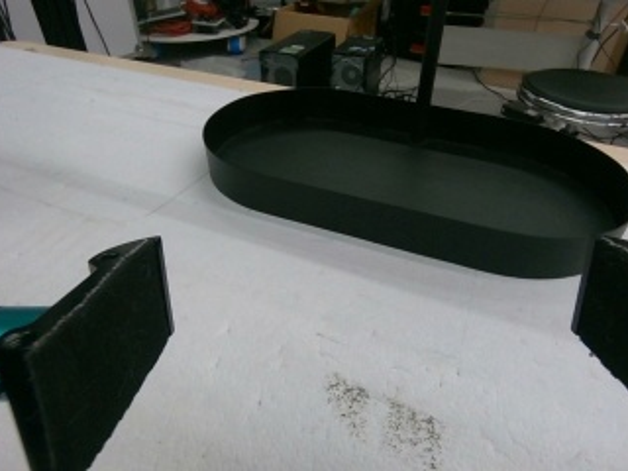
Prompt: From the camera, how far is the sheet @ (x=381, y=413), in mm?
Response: The depth is 172 millimeters.

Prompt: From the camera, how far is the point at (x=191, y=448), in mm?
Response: The depth is 161 millimeters.

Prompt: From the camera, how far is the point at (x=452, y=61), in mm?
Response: The depth is 1690 millimeters.

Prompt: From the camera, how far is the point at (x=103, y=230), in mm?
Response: The depth is 265 millimeters.

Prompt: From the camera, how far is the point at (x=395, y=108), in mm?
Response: The depth is 357 millimeters.

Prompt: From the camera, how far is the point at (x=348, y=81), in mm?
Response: The depth is 1787 millimeters.

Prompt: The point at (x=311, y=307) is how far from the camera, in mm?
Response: 216 millimeters from the camera.

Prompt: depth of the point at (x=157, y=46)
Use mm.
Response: 2587 millimeters, roughly.

